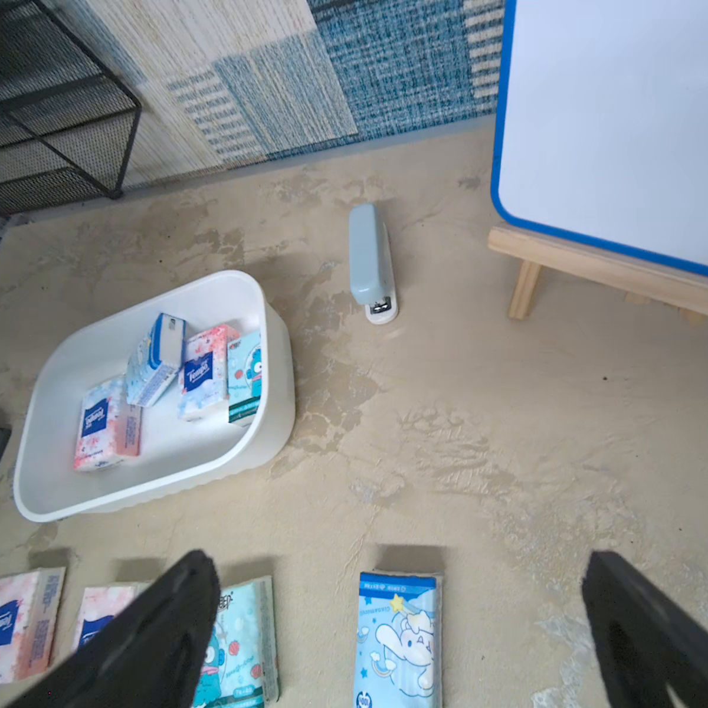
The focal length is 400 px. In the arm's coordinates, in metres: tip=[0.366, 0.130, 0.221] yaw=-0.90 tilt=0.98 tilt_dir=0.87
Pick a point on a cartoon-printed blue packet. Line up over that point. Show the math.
Cartoon-printed blue packet: pixel (400, 600)
Where the gripper would land: (486, 578)
Gap right in the image ≈ -0.053 m
Gap up in the image ≈ -0.012 m
Image right, in the arm's axes = (cos(yaw), sin(yaw)) = (cos(-0.90), sin(-0.90)) = (0.622, -0.783)
Image up, in the arm's axes = (-sin(yaw), cos(yaw)) = (0.783, 0.622)
Move = gap right × image right + gap up × image up = -0.053 × (0.622, -0.783) + (-0.012) × (0.783, 0.622) = (-0.042, 0.034) m
Target = tip + move = (0.366, 0.130) + (-0.042, 0.034) = (0.324, 0.164) m
Distance to move = √((-0.042)² + 0.034²) = 0.054 m
Lined up to begin with (within 0.02 m)? 0.054 ≥ 0.02, so no
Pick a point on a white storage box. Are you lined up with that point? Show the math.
White storage box: pixel (188, 453)
Where the gripper would land: (486, 578)
Gap right in the image ≈ -0.265 m
Gap up in the image ≈ 0.095 m
Image right, in the arm's axes = (cos(yaw), sin(yaw)) = (cos(-0.90), sin(-0.90)) = (0.622, -0.783)
Image up, in the arm's axes = (-sin(yaw), cos(yaw)) = (0.783, 0.622)
Move = gap right × image right + gap up × image up = -0.265 × (0.622, -0.783) + 0.095 × (0.783, 0.622) = (-0.090, 0.267) m
Target = tip + move = (0.366, 0.130) + (-0.090, 0.267) = (0.276, 0.397) m
Distance to move = √((-0.090)² + 0.267²) = 0.282 m
Lined up (within 0.02 m)? 0.282 ≥ 0.02, so no
